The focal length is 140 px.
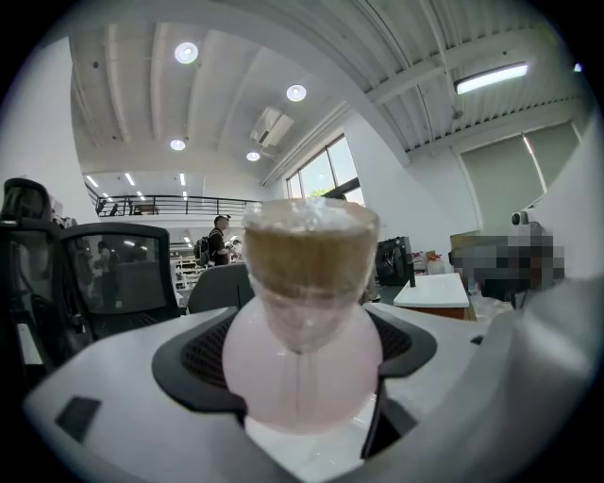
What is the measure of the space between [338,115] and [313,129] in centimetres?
94.0

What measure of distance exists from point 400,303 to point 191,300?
107.5cm

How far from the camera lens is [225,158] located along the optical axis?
5.370m

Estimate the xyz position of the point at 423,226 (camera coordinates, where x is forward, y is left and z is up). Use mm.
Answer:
(2453, -2620, 245)

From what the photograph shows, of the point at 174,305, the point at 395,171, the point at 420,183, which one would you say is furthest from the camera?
the point at 395,171

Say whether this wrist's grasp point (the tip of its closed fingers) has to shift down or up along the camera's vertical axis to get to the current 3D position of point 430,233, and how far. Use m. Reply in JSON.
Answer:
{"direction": "up", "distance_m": 0.156}

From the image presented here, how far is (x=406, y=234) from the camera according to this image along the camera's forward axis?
2.743m

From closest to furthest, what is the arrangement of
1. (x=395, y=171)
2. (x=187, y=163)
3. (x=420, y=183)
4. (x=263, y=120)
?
(x=420, y=183), (x=395, y=171), (x=263, y=120), (x=187, y=163)

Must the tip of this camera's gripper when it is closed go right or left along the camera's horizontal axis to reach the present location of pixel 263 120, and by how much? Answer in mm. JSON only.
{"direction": "left", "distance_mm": 1199}

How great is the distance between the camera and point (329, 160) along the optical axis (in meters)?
4.674

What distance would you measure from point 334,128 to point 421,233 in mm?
4116

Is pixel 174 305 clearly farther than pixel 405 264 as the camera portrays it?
No

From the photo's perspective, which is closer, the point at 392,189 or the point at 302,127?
the point at 392,189

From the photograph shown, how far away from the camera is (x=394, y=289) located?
2.164 metres

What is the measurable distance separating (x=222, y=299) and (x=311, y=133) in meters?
5.422

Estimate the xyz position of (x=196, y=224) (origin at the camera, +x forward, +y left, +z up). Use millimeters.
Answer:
(4700, 3905, 510)

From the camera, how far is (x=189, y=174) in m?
4.494

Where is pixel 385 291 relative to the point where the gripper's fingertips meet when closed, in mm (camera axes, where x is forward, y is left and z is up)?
(2067, -1491, -886)

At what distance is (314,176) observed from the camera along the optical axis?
17.670 ft

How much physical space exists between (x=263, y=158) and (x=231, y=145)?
62.45 inches

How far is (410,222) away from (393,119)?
2095 mm

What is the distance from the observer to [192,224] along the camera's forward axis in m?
4.577

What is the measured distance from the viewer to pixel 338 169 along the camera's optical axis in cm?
443.7

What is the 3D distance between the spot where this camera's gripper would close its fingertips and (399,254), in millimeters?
2708

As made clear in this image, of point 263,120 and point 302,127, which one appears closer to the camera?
point 263,120

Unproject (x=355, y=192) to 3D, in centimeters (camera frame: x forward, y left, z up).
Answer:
(400.1, -167.1, 137.2)

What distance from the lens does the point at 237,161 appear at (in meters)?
5.799
